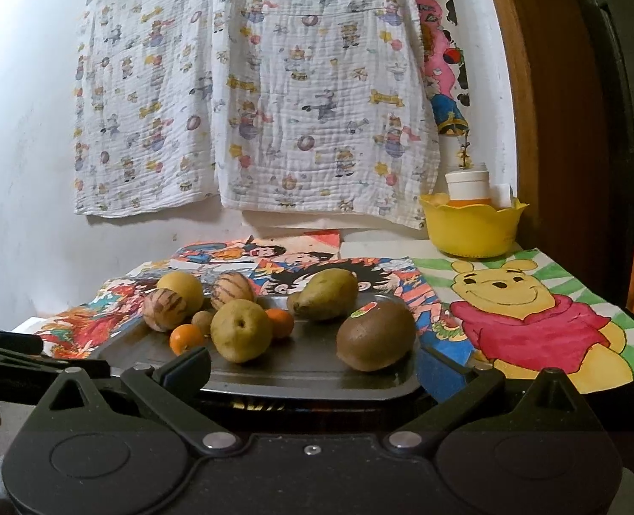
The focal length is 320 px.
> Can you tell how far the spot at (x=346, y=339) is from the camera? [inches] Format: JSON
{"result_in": 9.0}
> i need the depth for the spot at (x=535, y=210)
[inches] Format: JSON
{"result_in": 19.4}
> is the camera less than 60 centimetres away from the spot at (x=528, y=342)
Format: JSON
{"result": true}
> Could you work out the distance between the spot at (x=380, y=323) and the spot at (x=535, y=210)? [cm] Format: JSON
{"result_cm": 47.6}
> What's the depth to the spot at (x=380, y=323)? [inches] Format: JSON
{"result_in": 8.7}
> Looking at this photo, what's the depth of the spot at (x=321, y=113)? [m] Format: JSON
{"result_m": 0.612}
